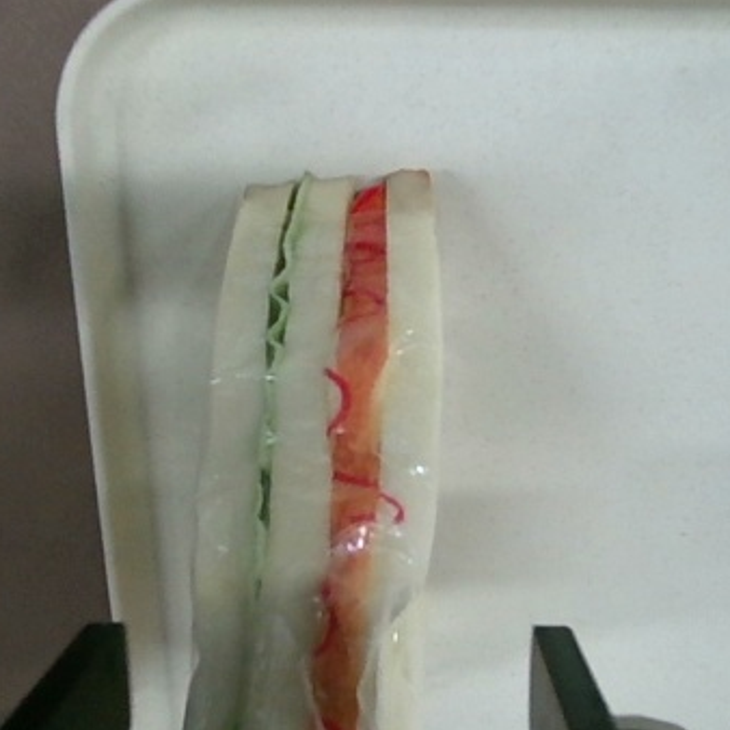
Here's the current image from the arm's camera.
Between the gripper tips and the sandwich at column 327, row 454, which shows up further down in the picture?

the gripper tips

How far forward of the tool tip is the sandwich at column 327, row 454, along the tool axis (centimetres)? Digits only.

0.6

